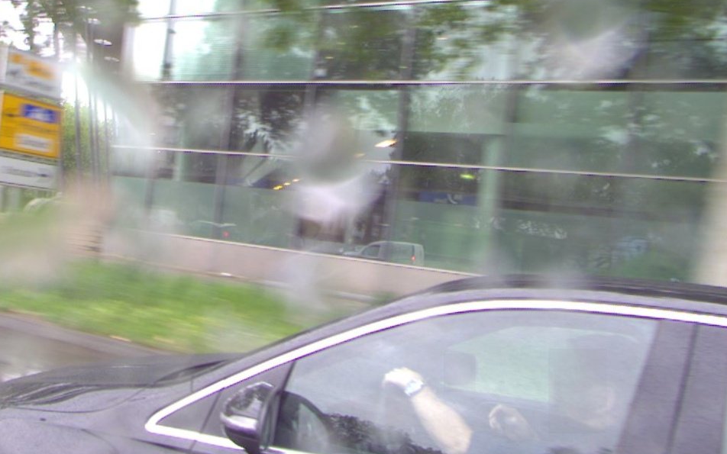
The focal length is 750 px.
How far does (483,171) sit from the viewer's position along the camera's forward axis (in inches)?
734

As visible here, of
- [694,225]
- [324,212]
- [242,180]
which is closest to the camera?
[694,225]

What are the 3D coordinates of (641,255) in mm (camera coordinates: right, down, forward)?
(5819, 596, 17179)

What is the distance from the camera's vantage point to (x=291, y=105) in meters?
31.8

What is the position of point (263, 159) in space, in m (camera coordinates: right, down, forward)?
(-2.83, -1.83, 21.03)

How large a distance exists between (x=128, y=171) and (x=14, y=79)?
2.43 meters

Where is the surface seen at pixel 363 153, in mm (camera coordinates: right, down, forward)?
(-73, -1801, 19484)

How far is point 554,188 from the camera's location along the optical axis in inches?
705

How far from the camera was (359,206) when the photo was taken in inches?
1351

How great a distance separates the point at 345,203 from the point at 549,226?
865 inches

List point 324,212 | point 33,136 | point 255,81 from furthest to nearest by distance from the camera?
point 324,212 → point 255,81 → point 33,136

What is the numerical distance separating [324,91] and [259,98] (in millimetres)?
2684

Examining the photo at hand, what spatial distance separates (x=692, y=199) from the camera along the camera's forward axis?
16891 mm

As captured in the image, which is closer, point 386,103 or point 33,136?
point 33,136

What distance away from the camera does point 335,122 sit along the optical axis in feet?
93.5

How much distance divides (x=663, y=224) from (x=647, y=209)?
44 cm

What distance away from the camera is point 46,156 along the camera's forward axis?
12.8 m

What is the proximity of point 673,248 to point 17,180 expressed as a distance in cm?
1322

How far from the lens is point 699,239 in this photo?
16793mm

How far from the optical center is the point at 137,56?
42.4 feet

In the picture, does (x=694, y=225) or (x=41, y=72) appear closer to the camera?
(x=41, y=72)

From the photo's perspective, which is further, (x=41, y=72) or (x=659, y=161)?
(x=659, y=161)

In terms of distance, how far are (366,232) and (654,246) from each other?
23.2 meters
